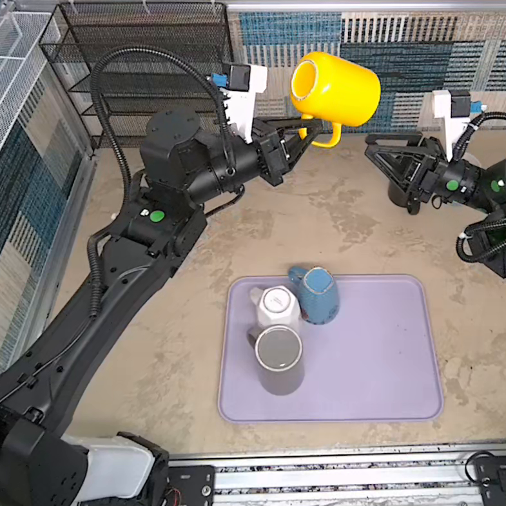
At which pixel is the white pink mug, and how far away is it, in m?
(278, 304), 0.832 m
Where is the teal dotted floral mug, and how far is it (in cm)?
(316, 289), 85.3 cm
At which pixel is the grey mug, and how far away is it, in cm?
(278, 349), 78.0 cm
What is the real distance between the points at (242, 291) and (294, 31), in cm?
55.3
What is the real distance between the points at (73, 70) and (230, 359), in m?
0.729
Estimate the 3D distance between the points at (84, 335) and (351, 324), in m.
0.570
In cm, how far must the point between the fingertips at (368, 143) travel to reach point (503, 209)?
19.5
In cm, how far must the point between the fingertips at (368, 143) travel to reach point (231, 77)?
21.9
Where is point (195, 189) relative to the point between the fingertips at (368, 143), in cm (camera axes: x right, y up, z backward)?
-21.5, -6.2, 10.8
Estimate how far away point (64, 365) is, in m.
0.428
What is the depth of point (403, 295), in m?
0.955
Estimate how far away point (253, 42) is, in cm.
106.8
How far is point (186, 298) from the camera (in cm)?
96.5
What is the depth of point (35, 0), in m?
0.938
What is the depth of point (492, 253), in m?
0.634
